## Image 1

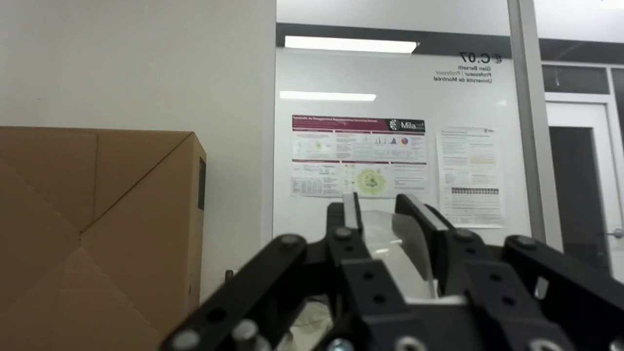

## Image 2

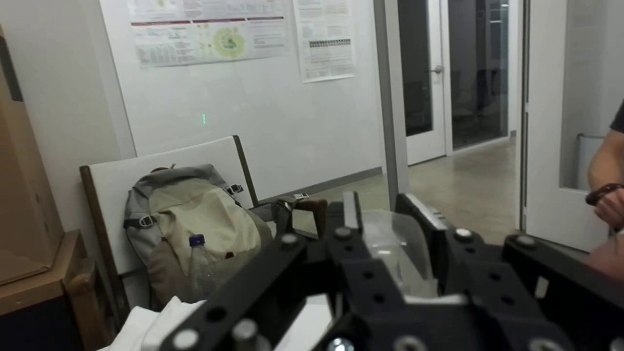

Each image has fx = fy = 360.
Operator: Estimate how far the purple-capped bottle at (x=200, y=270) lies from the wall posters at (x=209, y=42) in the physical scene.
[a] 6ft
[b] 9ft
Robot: [a]
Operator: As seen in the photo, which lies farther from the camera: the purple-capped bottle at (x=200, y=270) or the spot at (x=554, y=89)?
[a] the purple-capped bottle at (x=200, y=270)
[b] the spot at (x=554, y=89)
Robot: [b]
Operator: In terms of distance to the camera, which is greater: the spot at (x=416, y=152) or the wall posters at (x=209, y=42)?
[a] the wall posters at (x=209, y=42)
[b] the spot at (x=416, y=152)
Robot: [b]
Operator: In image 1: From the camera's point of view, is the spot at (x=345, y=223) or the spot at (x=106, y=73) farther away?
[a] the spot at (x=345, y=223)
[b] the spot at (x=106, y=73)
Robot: [b]
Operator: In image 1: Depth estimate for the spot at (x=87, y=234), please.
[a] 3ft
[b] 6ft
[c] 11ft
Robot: [a]
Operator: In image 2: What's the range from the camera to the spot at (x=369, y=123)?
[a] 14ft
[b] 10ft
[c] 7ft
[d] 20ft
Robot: [b]
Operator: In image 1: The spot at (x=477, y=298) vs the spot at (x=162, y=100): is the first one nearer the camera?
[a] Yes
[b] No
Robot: [a]
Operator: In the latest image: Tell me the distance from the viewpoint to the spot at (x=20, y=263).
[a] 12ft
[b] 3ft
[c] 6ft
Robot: [b]
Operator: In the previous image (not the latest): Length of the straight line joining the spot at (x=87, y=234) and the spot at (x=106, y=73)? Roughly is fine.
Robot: 2ft
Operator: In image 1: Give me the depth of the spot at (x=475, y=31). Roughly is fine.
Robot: 6ft
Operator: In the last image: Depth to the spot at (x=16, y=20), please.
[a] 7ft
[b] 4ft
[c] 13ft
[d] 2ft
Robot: [b]
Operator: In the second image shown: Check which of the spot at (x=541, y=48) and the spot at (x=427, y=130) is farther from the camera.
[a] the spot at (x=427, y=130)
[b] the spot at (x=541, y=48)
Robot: [a]
